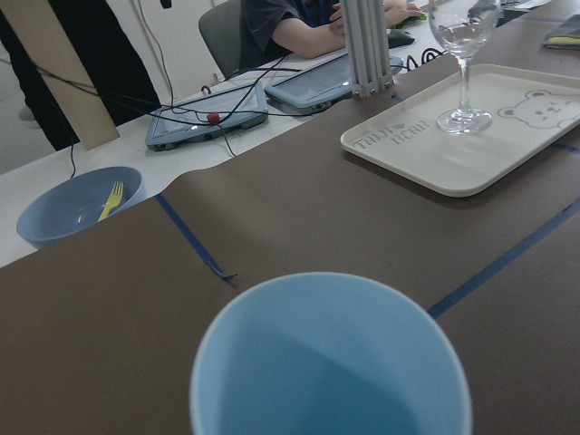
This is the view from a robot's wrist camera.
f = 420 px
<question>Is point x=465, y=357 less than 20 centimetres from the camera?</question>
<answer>No.</answer>
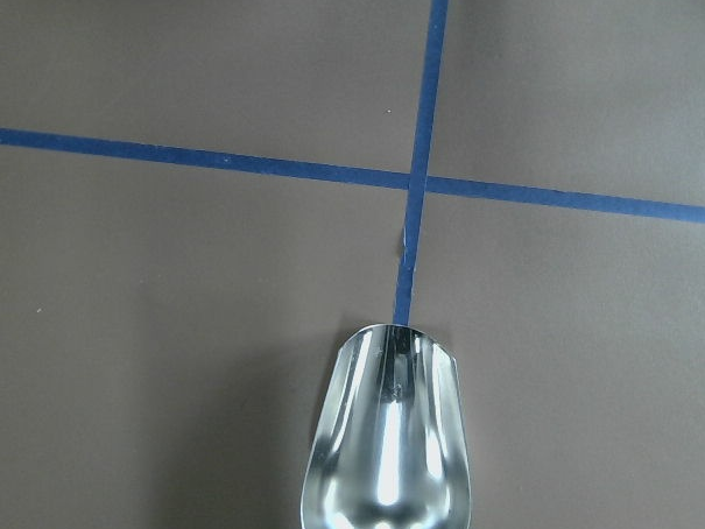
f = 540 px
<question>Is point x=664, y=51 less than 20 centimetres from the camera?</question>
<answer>No.</answer>
